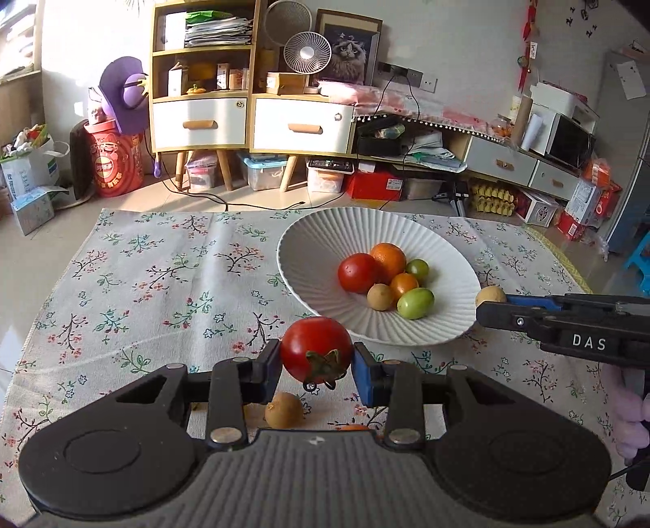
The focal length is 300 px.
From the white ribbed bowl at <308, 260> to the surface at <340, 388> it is 128 mm.
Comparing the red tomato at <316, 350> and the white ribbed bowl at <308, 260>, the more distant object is the white ribbed bowl.
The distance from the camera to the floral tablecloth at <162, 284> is 277 mm.
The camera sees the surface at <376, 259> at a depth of 301 mm.
